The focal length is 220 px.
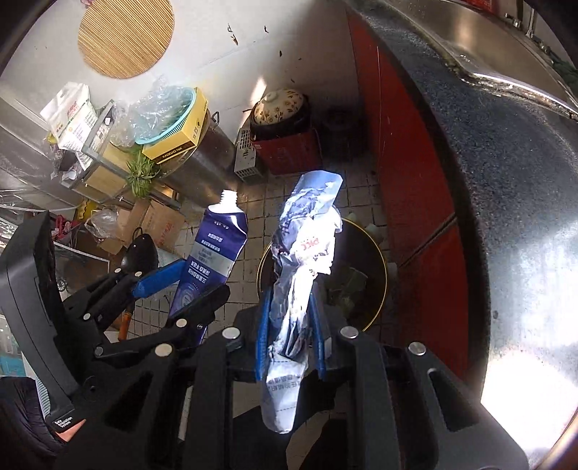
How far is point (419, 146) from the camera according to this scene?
10.85 inches

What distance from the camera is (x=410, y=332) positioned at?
0.432m

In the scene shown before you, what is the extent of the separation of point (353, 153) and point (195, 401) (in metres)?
1.050

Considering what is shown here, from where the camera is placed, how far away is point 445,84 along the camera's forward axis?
0.434 feet

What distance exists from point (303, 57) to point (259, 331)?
3.182ft

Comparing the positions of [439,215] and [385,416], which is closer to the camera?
[385,416]

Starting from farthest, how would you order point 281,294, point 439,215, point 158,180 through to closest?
point 158,180 → point 439,215 → point 281,294

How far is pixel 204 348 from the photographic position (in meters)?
0.066

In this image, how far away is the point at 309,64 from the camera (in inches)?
28.08

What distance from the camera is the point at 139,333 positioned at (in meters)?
1.133

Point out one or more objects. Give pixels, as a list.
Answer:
- tabletop [524,325]

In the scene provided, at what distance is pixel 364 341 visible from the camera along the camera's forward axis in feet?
0.228

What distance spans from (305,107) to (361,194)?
1.467 feet

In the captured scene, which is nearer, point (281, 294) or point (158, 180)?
point (281, 294)

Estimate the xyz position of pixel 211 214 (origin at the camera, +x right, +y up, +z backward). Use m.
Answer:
(-0.064, 0.018, -0.170)

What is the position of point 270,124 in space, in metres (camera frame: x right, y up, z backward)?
(-0.080, 0.443, -0.791)

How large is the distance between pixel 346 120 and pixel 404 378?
0.976 meters

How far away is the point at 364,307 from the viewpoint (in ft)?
1.755
